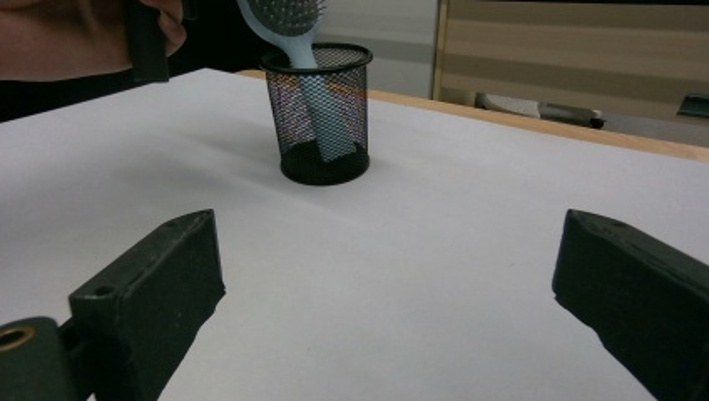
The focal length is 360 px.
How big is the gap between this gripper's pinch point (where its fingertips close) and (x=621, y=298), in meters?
0.062

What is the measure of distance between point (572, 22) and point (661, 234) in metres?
1.197

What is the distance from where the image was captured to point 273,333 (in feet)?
0.618

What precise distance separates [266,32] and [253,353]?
0.796ft

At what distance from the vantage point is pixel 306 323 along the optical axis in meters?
0.193

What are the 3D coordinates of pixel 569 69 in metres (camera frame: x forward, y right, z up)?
(1.235, 0.737, 0.448)

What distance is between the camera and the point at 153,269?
62mm

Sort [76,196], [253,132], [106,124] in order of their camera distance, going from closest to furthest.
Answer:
[76,196]
[253,132]
[106,124]

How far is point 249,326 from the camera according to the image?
19.3 centimetres

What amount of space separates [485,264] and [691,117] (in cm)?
134.8

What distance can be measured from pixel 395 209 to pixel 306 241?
7.3 cm

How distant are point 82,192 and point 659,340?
1.244ft

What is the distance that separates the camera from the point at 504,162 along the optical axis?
336mm

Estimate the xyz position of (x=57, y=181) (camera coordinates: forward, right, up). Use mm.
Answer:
(327, -269, 17)

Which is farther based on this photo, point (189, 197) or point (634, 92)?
point (634, 92)

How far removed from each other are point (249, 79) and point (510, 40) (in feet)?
3.504

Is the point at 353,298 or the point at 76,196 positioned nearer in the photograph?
the point at 353,298

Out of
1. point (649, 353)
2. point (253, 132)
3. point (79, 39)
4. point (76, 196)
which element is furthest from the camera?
point (253, 132)

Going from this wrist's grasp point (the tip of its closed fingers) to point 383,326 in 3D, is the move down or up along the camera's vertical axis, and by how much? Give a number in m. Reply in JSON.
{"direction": "down", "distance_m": 0.060}

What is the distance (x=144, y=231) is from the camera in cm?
26.4

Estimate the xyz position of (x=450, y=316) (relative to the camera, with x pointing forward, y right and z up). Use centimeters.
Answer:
(19.5, 5.2, -6.3)

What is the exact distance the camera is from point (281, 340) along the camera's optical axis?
18.5 centimetres

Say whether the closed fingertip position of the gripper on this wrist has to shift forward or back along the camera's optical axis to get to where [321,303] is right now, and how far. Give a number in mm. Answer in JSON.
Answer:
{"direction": "forward", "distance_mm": 92}

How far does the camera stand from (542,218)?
0.865 feet

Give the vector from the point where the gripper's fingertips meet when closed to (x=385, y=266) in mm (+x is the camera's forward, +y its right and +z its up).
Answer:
(115, 11, -35)

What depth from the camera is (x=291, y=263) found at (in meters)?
0.232

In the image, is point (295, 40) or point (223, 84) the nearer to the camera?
point (295, 40)
